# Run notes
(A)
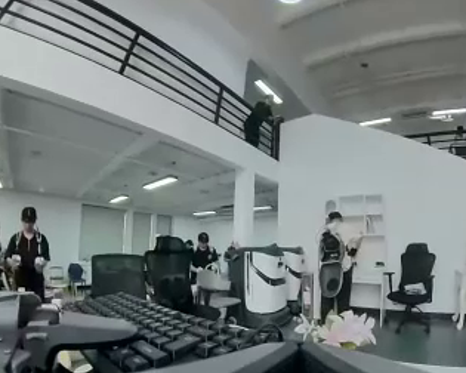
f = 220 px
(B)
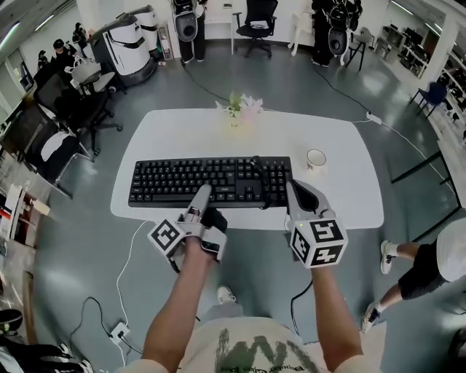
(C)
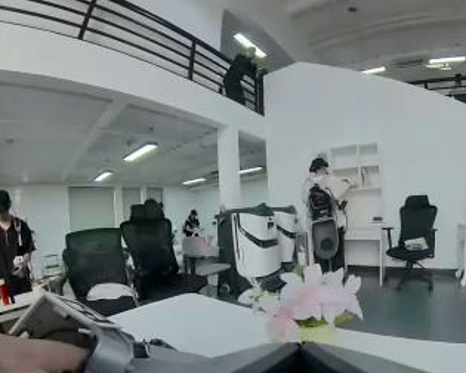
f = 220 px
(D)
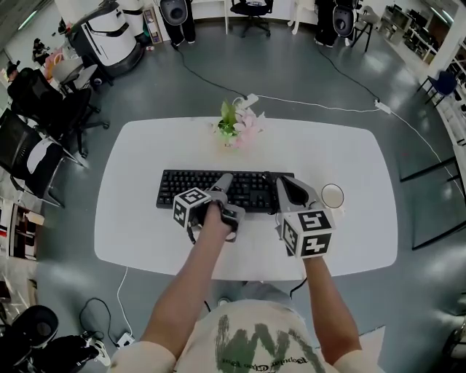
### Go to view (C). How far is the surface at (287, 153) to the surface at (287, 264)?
1.70 m

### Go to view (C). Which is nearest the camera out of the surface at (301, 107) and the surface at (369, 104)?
the surface at (369, 104)

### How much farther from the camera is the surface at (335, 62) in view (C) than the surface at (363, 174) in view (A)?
2.62 m

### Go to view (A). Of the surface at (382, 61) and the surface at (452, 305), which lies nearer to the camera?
the surface at (452, 305)

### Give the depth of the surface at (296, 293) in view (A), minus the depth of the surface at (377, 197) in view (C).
0.38 m

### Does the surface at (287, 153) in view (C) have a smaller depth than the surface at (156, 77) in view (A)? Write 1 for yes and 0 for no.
0

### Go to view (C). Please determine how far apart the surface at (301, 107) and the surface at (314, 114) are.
0.27 m

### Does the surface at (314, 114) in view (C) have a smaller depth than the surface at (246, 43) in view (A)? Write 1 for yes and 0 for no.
1

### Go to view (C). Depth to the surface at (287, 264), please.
2.84 m

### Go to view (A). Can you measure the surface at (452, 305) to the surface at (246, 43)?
5.32 m

